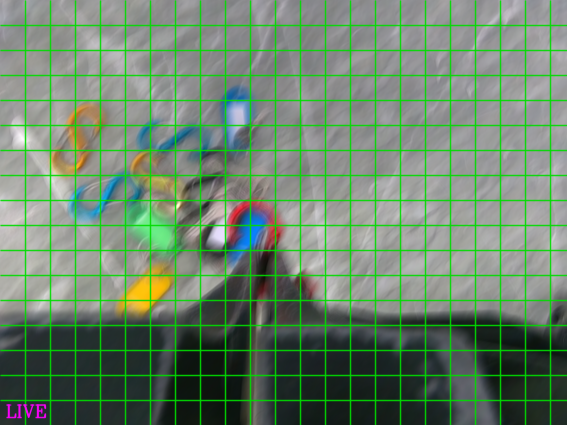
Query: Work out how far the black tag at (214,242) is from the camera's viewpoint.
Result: Maybe 26.2 cm.
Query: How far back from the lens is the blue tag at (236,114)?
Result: Approximately 27.2 cm.
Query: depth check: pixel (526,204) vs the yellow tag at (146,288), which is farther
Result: Pixel (526,204), I'd say.
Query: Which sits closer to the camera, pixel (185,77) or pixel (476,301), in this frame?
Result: Pixel (185,77) is closest.
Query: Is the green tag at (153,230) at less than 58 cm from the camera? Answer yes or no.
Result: yes
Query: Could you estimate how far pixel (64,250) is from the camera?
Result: Somewhere near 25.6 cm.
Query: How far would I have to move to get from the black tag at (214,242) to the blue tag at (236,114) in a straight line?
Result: Approximately 10.1 cm.
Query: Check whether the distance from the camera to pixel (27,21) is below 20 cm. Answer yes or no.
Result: no
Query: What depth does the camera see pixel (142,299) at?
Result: Close to 26.2 cm.
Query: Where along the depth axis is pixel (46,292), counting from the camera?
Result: Around 25.5 cm.
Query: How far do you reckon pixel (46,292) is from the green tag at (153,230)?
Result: About 9.1 cm.
